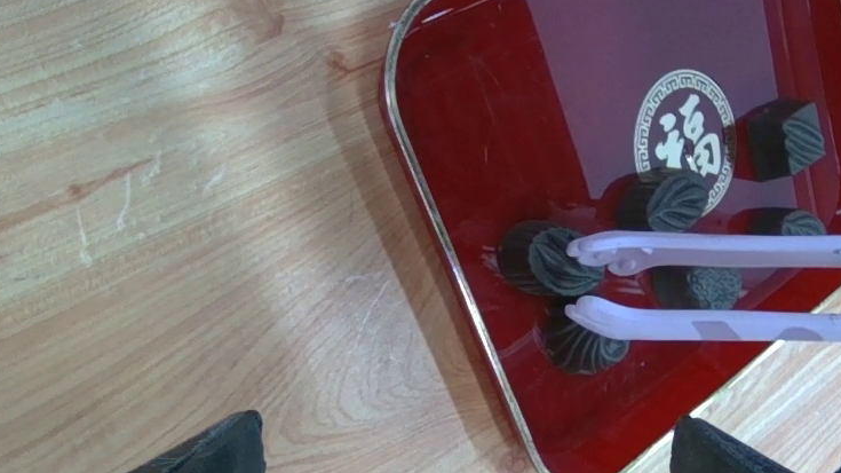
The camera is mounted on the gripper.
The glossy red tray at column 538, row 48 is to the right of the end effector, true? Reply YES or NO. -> YES
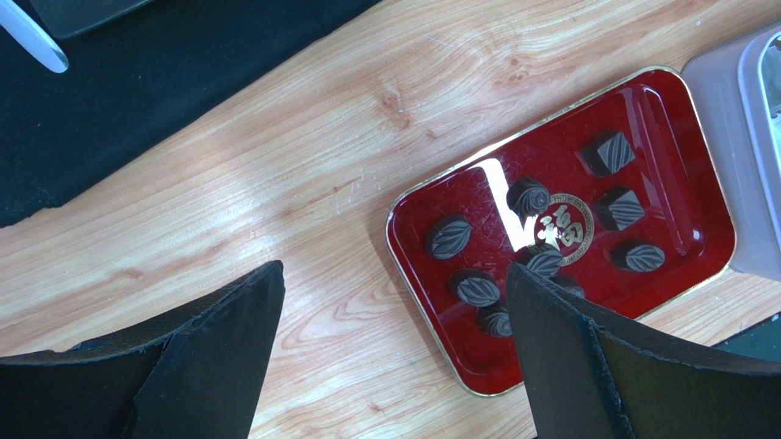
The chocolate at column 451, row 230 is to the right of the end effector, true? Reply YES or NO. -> YES
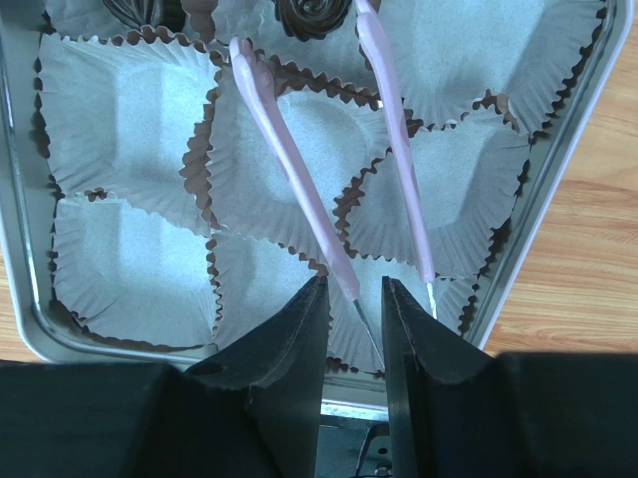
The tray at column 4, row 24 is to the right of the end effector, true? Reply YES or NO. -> NO
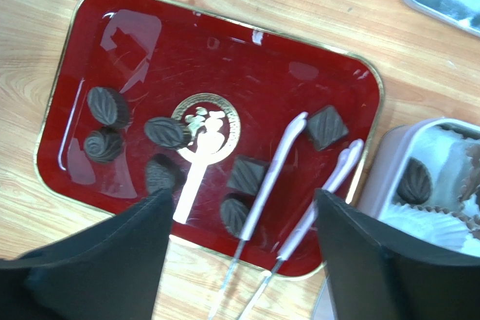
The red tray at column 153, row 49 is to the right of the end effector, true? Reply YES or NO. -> NO
